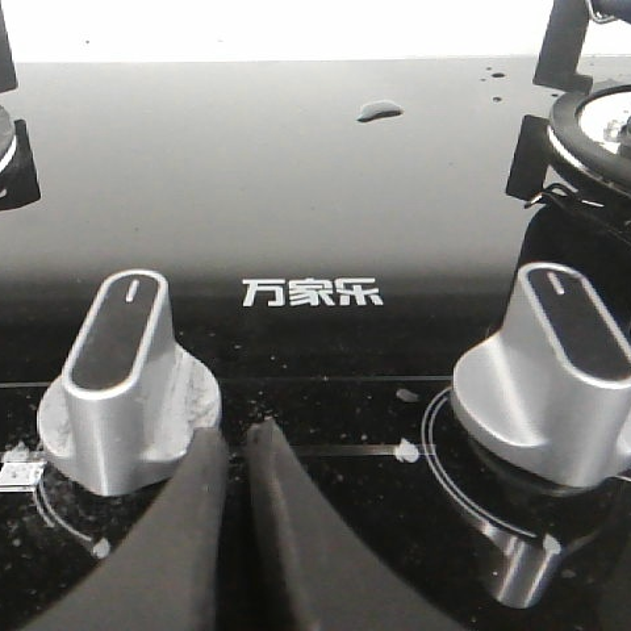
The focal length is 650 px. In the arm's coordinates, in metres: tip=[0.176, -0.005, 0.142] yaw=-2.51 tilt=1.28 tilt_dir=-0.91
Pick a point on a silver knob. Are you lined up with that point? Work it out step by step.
Silver knob: pixel (126, 381)
Going straight down, the gripper lands at: (240, 580)
Offset right in the picture ≈ -0.021 m
Offset up in the picture ≈ 0.018 m
Picture right, in the arm's axes = (cos(yaw), sin(yaw)) = (cos(-2.51), sin(-2.51)) = (-0.807, -0.590)
Picture up, in the arm's axes = (-sin(yaw), cos(yaw)) = (0.590, -0.807)
Move = offset right · picture right + offset up · picture up = -0.021 · (-0.807, -0.590) + 0.018 · (0.590, -0.807) = (0.028, -0.002) m
Goal = tip + move = (0.176, -0.005) + (0.028, -0.002) = (0.204, -0.007) m
Length of the move = √(0.028² + (-0.002)²) = 0.028 m
Lined up (within 0.02 m)? 0.028 ≥ 0.02, so no
